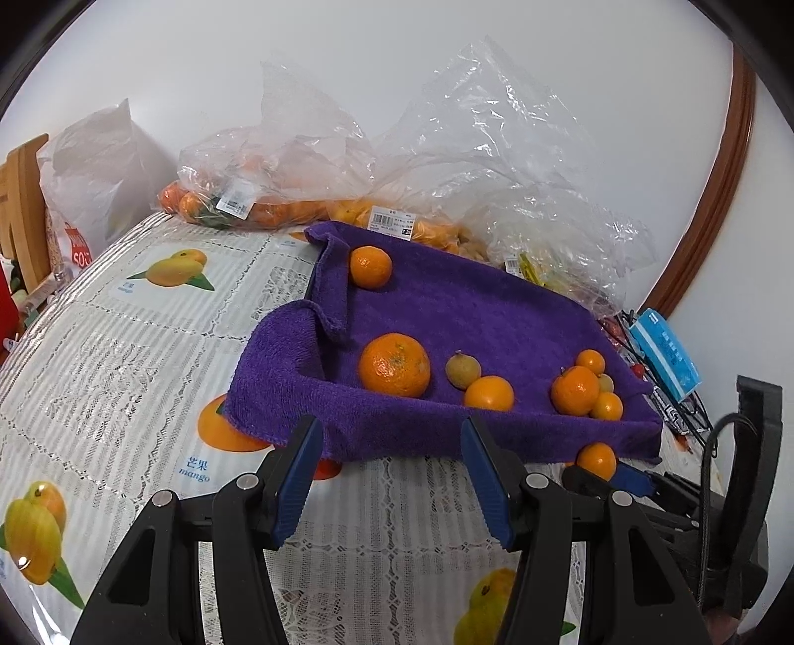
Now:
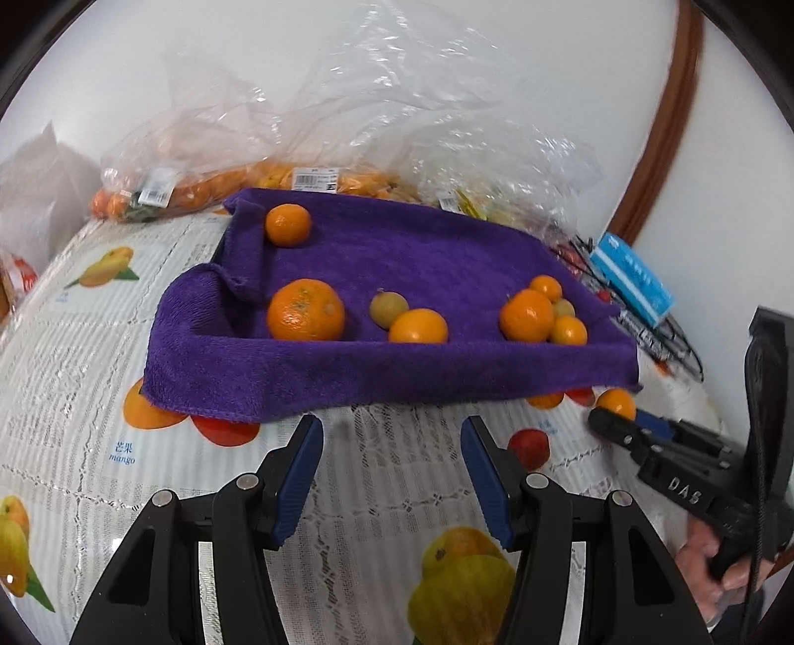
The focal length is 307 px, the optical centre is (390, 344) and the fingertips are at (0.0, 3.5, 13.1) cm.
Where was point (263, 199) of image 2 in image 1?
[346, 235]
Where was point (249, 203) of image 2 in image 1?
[338, 240]
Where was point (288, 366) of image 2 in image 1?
[386, 419]
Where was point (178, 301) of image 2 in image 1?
[280, 336]
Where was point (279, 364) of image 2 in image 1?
[379, 416]
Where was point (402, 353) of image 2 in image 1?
[482, 418]
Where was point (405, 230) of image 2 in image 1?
[472, 288]
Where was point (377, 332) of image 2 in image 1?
[452, 390]
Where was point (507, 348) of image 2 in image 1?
[561, 420]
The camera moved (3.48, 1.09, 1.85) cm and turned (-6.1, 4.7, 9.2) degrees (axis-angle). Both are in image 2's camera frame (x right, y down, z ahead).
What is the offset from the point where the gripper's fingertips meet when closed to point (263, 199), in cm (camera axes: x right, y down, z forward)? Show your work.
Same point in image 1: (346, 235)
Lens distortion: too large to triangulate
Estimated depth ~ 24.1 cm
Right of the camera ~ -11.7 cm
Down from the camera ~ -13.3 cm
Offset = (right, down, depth) - fingertips = (-11.7, -13.3, 24.1) - (0.0, 3.5, 13.1) = (-11.7, -16.8, 11.0) cm
Would closing now pinch that exact spot? no
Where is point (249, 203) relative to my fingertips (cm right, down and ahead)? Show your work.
Same point in image 1: (338, 240)
Lens distortion: too large to triangulate
Estimated depth ~ 20.2 cm
Right of the camera ~ -11.0 cm
Down from the camera ~ -11.0 cm
Offset = (right, down, depth) - fingertips = (-11.0, -11.0, 20.2) - (0.0, 3.5, 13.1) = (-11.0, -14.5, 7.1) cm
Would closing now pinch that exact spot? no
